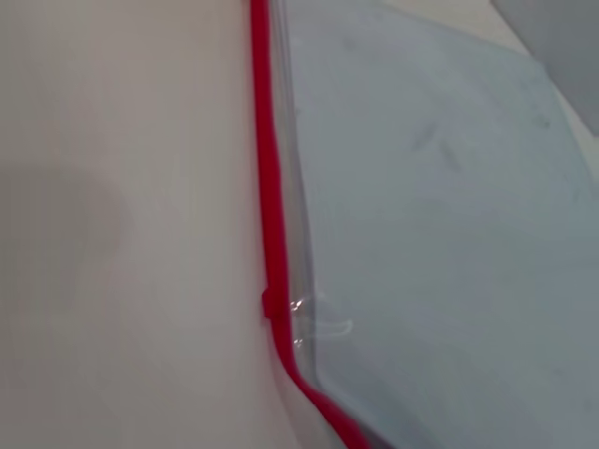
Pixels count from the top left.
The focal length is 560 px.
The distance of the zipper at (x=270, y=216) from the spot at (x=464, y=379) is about 4.6 inches.
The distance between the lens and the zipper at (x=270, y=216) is 10.0 inches.
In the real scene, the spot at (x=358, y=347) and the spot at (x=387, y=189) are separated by 3.6 inches, point to point.
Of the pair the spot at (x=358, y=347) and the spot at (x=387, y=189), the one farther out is the spot at (x=387, y=189).
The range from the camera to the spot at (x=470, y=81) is 15.0 inches.
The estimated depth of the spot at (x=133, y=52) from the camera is 10.2 inches.
